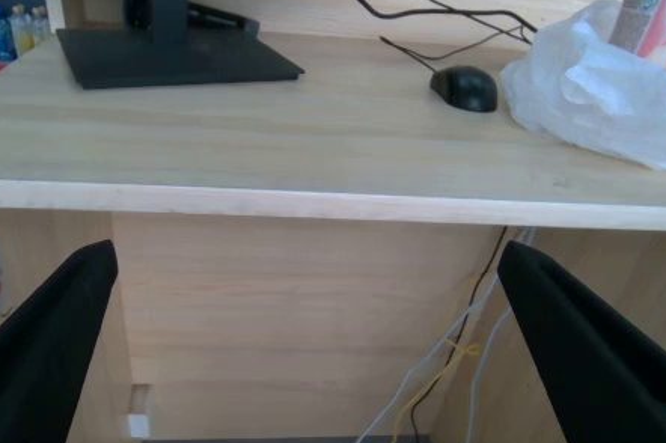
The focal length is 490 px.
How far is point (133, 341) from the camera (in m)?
1.009
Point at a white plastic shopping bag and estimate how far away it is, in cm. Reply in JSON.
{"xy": [592, 95], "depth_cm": 36.7}
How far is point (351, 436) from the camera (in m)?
1.274
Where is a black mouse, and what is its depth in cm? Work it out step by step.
Pixel: (464, 85)
Edge pixels: (433, 89), (496, 89)
Apparent size = 496 - 433 = 63 px
True size ≈ 6.2 cm
Distance from the camera = focal length · true size / apparent size = 490 · 6.2 / 63 = 48.2 cm
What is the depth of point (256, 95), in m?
0.469
